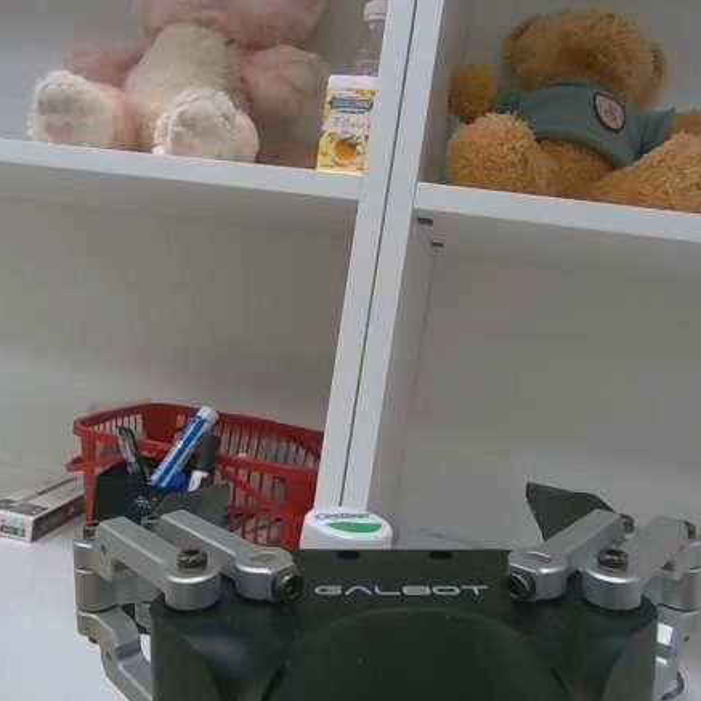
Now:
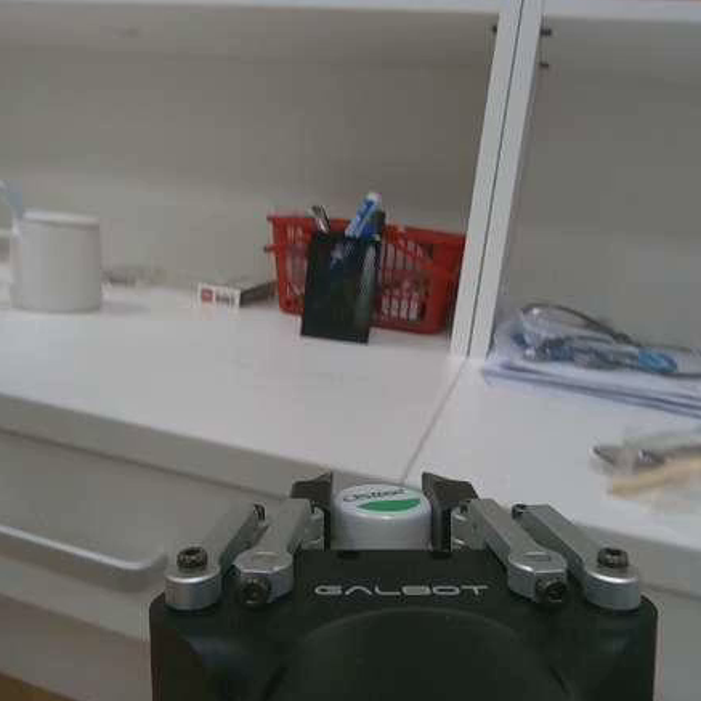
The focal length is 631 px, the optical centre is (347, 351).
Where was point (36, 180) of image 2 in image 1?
out of view
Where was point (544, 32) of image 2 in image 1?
[421, 221]
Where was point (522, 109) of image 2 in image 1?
[388, 325]
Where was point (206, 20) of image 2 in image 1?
[6, 174]
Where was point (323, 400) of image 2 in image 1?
out of view
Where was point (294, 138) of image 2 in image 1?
[145, 305]
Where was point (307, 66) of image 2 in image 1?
[162, 222]
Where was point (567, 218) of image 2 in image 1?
[470, 422]
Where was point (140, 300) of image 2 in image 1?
out of view
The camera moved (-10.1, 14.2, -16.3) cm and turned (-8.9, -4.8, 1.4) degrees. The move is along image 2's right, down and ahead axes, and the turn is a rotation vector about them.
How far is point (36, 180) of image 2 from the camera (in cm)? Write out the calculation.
In image 1: out of view, so can't triangulate
Estimated depth ≈ 103.0 cm
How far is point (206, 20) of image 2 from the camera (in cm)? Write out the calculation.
In image 1: (6, 174)
Lens distortion: small
Corrected for the turn = (6, 174) rotated by (8.9, 4.8, -1.4) degrees = (50, 81)
Shift in x = 50 - 206 = -156 px
Pixels from centre = 50 - 347 = -297 px
Depth = (focal length × move right - pixels from centre × move ahead) / shift = (631 × (-10.1) - (-297) × (-16.3)) / (-156) = (-6373.1 - 4841.1) / (-156) = -11214.2 / (-156) = 71.9 cm
